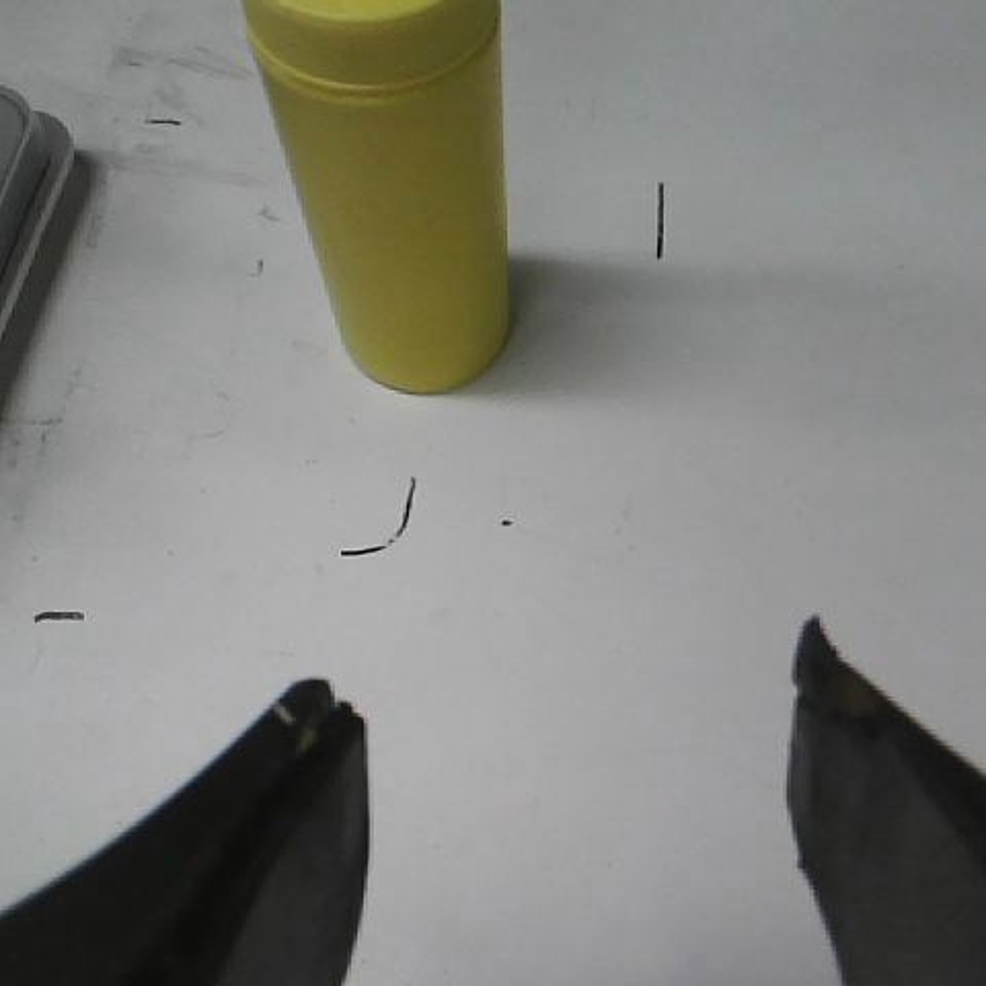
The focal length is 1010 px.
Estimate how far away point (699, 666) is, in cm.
32.5
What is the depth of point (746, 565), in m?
0.340
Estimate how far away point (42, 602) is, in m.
0.330
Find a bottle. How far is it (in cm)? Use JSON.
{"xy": [383, 87], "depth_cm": 24.0}
